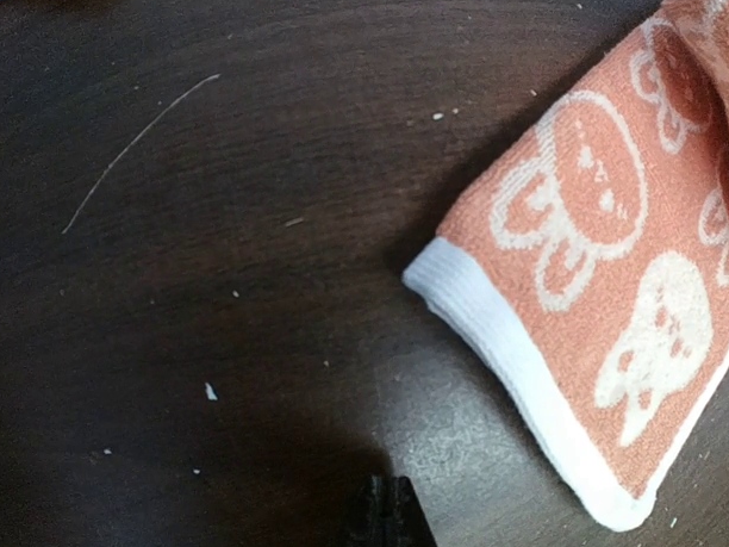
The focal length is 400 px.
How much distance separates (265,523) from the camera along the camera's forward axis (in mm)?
88

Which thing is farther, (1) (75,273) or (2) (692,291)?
(2) (692,291)

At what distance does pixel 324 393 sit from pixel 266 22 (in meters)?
0.097

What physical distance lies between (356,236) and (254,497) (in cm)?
7.0

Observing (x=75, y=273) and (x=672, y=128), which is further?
(x=672, y=128)

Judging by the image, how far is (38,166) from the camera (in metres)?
0.079

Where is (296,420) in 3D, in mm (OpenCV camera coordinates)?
(-17, 35, 90)

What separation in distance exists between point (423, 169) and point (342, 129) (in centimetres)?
2.2

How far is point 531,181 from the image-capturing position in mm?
92

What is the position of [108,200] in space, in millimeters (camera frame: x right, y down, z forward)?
(-62, -18, 83)

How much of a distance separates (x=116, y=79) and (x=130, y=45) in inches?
0.41

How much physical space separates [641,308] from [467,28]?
0.100 metres

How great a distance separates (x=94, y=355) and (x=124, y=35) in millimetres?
84

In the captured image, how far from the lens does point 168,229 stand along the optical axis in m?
0.086

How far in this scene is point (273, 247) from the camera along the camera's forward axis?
0.090m

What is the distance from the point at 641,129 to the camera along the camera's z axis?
0.107m

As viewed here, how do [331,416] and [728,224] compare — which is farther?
[728,224]

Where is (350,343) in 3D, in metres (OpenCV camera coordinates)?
(-0.003, 0.016, 0.093)

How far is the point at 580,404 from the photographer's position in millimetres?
95

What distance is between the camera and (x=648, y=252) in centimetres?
10.4

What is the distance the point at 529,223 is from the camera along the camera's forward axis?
0.092 meters
